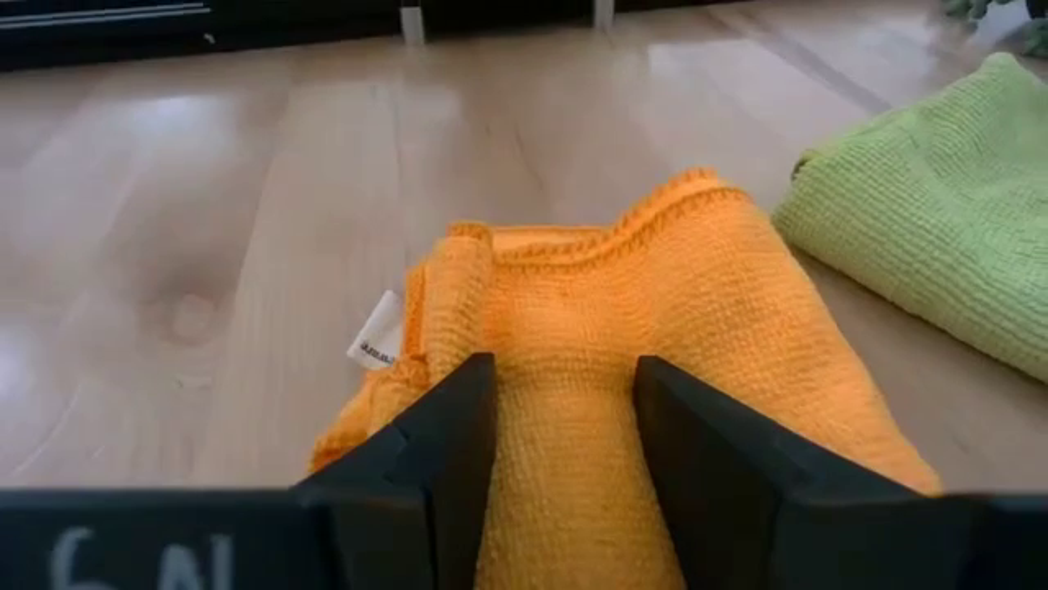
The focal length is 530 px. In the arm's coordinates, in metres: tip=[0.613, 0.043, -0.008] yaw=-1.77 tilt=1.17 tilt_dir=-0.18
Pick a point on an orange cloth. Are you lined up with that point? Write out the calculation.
Orange cloth: at (678, 285)
Spot straight below the gripper: (575, 387)
Offset right in the image: about 0.023 m
Offset up in the image: about 0.018 m
Image right, in the arm's axes = (cos(yaw), sin(yaw)) = (cos(-1.77), sin(-1.77)) = (-0.198, -0.980)
Image up, in the arm's axes = (-sin(yaw), cos(yaw)) = (0.980, -0.198)
Move = offset right * image right + offset up * image up = 0.023 * (-0.198, -0.980) + 0.018 * (0.980, -0.198) = (0.013, -0.026) m
Goal = tip + move = (0.613, 0.043) + (0.013, -0.026) = (0.626, 0.017) m
Length of the move = sqrt(0.013^2 + (-0.026)^2) = 0.029 m
Lined up (within 0.02 m)? 0.029 >= 0.02, so no
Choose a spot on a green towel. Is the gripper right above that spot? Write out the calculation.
Green towel: at (914, 207)
Spot straight below the gripper: (575, 387)
Offset right in the image: about 0.094 m
Offset up in the image: about 0.052 m
Image right, in the arm's axes = (cos(yaw), sin(yaw)) = (cos(-1.77), sin(-1.77)) = (-0.198, -0.980)
Image up, in the arm's axes = (-sin(yaw), cos(yaw)) = (0.980, -0.198)
Move = offset right * image right + offset up * image up = 0.094 * (-0.198, -0.980) + 0.052 * (0.980, -0.198) = (0.032, -0.102) m
Goal = tip + move = (0.613, 0.043) + (0.032, -0.102) = (0.645, -0.059) m
Length of the move = sqrt(0.032^2 + (-0.102)^2) = 0.107 m
Lined up (within 0.02 m)? 0.107 >= 0.02, so no
